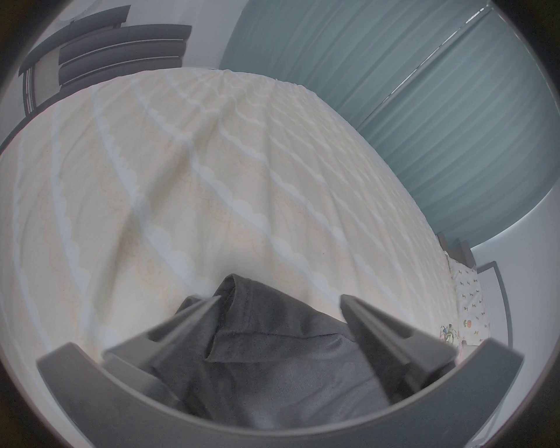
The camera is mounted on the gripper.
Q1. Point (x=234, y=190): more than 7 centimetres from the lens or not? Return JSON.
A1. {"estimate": true}

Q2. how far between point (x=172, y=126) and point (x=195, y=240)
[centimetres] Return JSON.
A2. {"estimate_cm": 16}

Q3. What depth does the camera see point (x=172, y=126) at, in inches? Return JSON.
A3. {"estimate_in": 6}

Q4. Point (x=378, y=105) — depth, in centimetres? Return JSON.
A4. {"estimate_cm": 81}

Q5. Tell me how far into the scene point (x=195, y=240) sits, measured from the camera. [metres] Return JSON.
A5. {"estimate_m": 0.11}

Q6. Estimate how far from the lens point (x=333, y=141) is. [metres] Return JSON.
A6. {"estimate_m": 0.39}

